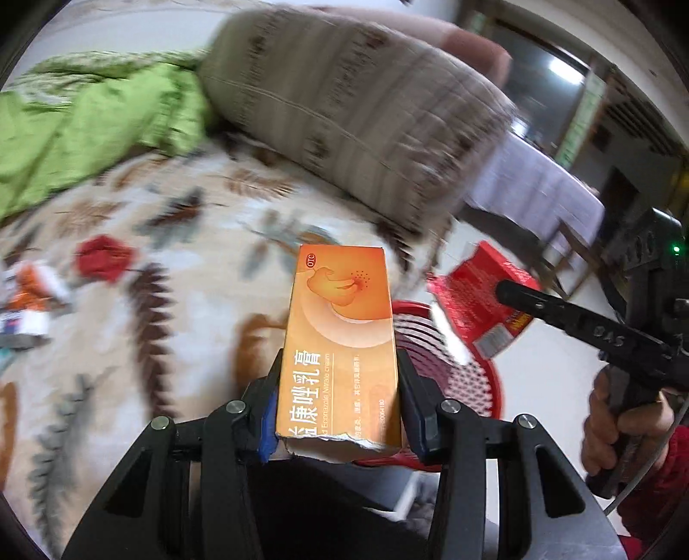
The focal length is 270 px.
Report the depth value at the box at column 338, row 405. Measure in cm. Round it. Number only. 9
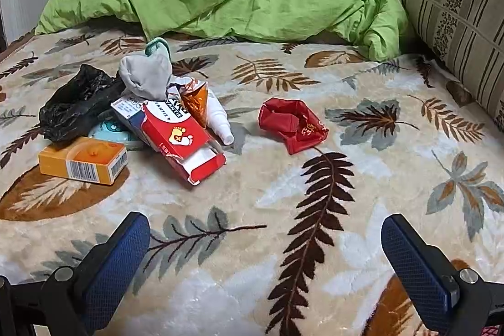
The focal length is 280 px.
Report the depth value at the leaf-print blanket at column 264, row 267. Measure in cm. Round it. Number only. 20
